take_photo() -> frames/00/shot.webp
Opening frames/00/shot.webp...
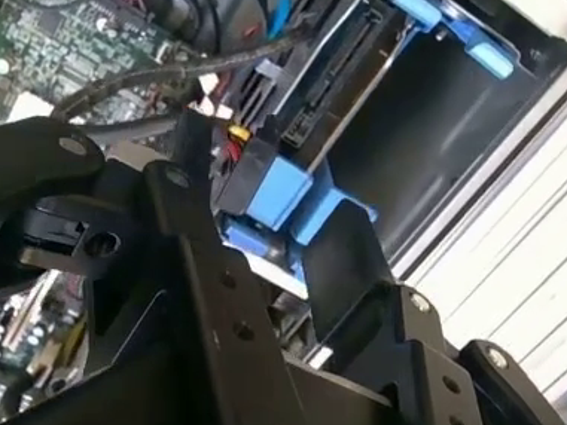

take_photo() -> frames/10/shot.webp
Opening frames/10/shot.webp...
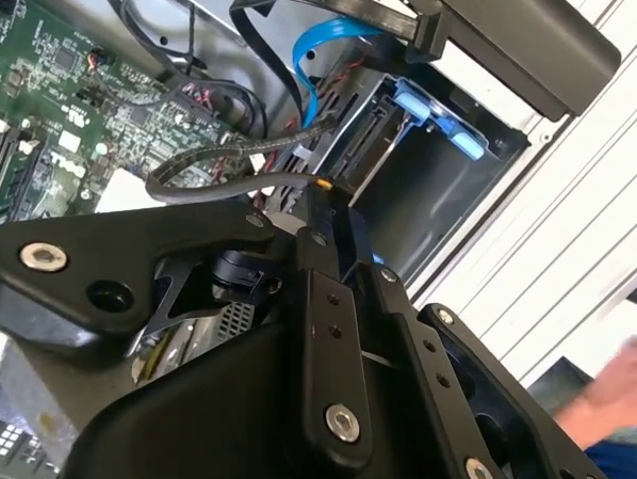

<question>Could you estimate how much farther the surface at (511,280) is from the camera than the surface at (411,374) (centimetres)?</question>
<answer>33 cm</answer>
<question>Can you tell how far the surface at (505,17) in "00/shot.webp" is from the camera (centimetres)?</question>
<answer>20 cm</answer>
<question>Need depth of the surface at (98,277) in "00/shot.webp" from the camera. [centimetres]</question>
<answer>11 cm</answer>
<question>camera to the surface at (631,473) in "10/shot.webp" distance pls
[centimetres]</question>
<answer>70 cm</answer>
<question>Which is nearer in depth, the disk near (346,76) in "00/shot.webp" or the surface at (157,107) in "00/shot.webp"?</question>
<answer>the disk near (346,76) in "00/shot.webp"</answer>
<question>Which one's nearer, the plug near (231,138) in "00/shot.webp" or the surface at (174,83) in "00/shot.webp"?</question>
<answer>the plug near (231,138) in "00/shot.webp"</answer>
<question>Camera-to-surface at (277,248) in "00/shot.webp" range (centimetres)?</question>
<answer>24 cm</answer>
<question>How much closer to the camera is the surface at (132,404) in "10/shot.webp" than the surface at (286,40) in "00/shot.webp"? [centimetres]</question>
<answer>15 cm</answer>
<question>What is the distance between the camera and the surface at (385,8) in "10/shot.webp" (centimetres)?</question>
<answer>14 cm</answer>
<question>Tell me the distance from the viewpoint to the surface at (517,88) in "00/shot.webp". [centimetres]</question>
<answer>22 cm</answer>
